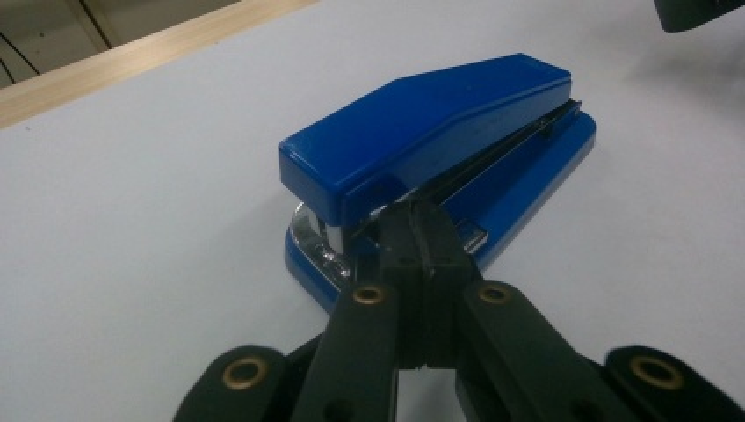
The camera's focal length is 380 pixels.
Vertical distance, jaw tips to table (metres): 0.021
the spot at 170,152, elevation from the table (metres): 0.000
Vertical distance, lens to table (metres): 0.114
